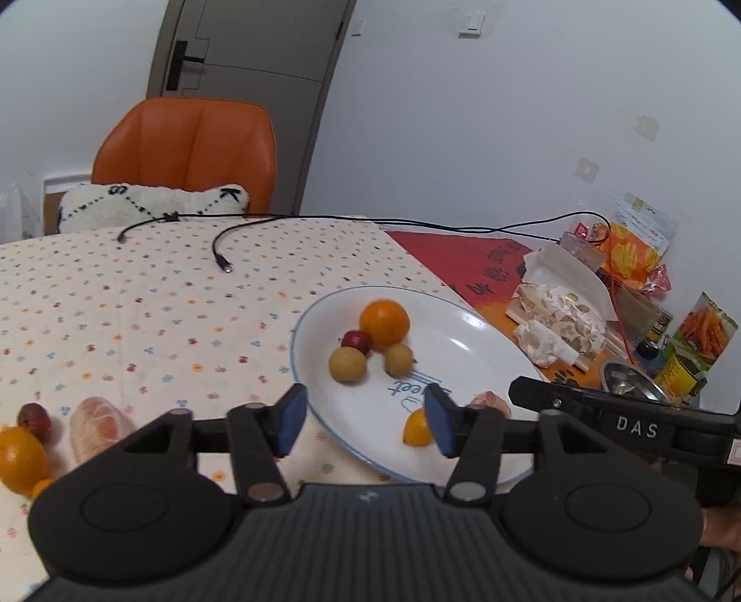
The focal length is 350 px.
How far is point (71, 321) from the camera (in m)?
0.21
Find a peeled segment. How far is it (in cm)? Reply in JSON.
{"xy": [100, 424], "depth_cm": 14.2}
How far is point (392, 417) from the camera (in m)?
0.24
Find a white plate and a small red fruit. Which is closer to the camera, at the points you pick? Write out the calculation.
White plate: at (468, 324), depth ≈ 31.8 cm
Small red fruit: at (355, 341), depth ≈ 25.9 cm
Comparison: 25.9 < 31.8
Closer: small red fruit
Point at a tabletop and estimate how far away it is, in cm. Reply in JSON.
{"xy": [139, 301], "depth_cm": 26.3}
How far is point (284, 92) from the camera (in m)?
1.38
